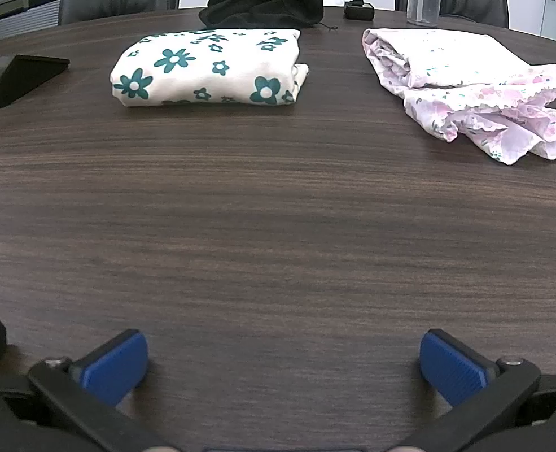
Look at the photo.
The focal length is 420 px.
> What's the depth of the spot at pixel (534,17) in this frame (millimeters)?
2332
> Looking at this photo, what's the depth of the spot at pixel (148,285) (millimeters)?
184
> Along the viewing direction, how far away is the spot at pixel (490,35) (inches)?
28.9
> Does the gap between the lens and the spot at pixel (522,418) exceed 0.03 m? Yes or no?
yes
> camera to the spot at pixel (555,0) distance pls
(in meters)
2.204
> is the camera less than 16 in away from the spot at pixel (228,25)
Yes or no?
no
